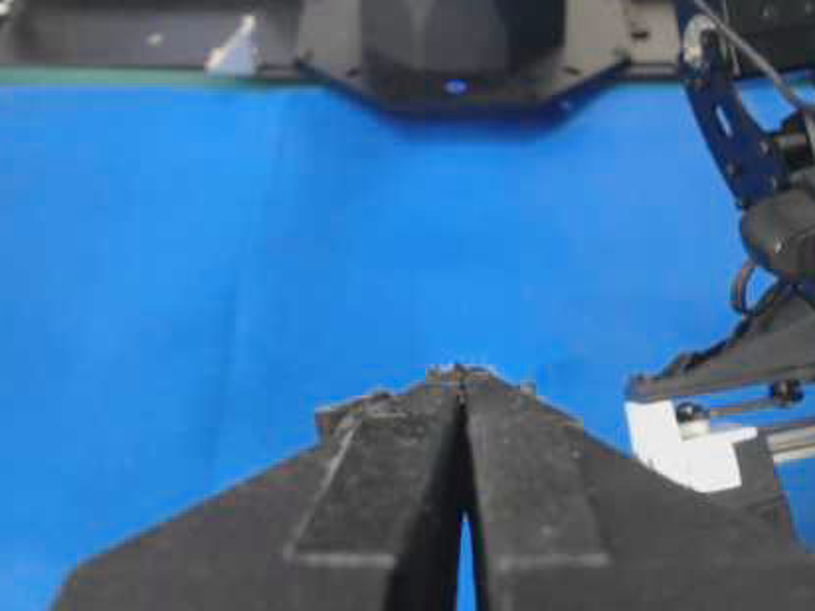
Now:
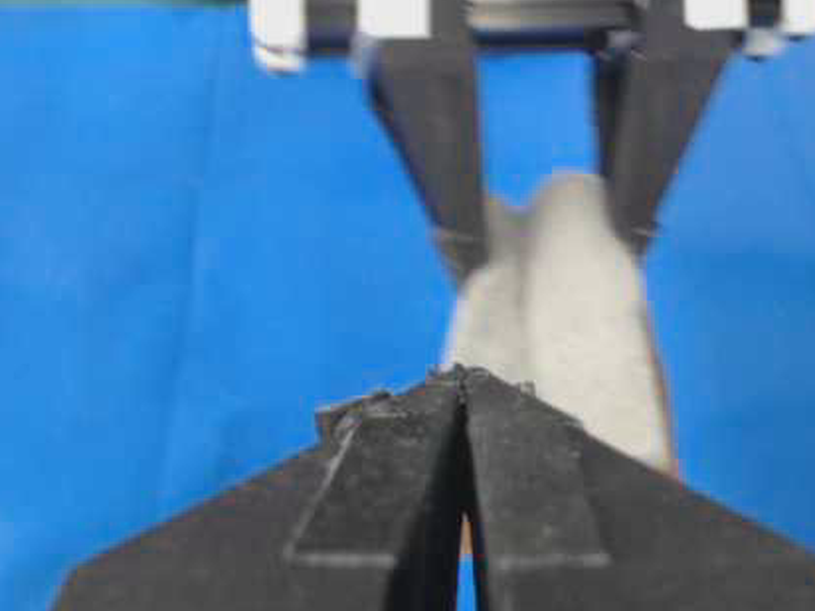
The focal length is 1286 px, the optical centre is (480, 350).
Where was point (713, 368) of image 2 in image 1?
hidden
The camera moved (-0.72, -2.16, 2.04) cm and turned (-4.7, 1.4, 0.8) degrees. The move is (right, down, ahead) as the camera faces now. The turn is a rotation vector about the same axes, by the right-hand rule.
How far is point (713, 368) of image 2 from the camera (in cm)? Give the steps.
Same point in image 1: hidden, so can't triangulate
Depth by eye ≈ 51.1 cm
